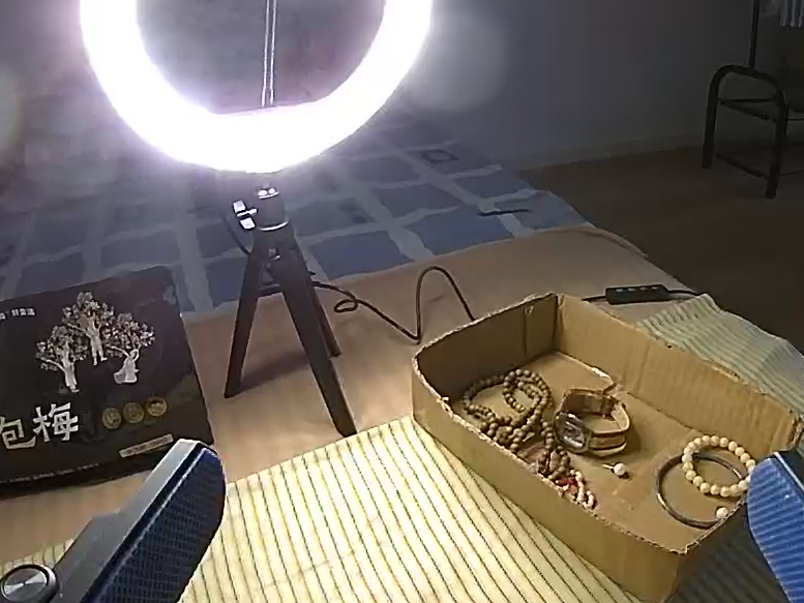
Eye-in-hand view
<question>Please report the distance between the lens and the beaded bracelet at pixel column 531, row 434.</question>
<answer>about 48.2 cm</answer>
